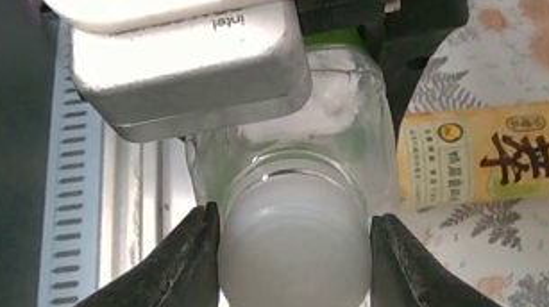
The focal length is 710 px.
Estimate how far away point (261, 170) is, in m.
0.151
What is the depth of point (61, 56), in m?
0.560
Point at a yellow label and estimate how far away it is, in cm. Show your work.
Location: (517, 152)
Edge pixels: (512, 105), (521, 197)
Size in the image = √((521 − 512)² + (197 − 105)²) = 92 px
Physical size ≈ 5.9 cm
Distance from the camera = focal length × physical size / size in the image = 710 × 5.9 / 92 = 45.5 cm
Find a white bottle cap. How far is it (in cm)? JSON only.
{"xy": [294, 243], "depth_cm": 13.8}
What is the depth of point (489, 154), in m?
0.431
